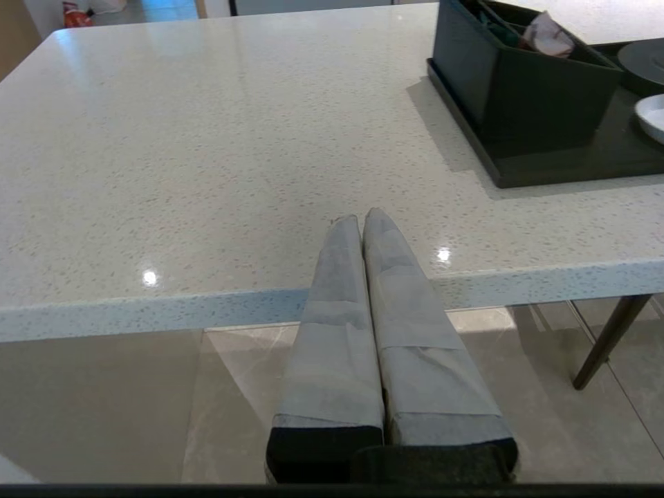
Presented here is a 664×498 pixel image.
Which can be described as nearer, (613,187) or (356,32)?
(613,187)

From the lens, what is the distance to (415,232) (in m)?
0.294

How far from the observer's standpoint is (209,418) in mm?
1090

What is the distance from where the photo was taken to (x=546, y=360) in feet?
3.854

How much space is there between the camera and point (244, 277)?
0.275m

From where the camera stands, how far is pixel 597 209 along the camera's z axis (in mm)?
292

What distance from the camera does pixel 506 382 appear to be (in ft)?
3.728

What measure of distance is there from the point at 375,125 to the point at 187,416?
0.923m

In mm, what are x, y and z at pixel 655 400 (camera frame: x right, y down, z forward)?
(788, 371, 1101)

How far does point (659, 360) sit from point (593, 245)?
3.822ft

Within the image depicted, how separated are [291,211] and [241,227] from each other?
3.6 cm

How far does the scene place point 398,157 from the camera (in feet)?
1.131

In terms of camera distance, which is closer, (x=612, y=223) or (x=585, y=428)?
(x=612, y=223)

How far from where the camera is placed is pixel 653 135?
1.217ft

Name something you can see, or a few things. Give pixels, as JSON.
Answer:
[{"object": "pale sachet", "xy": [543, 42]}]

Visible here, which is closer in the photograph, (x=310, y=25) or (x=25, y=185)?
(x=25, y=185)

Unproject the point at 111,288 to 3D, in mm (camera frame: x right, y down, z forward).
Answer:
(-136, 24, 271)

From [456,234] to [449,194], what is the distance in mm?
39
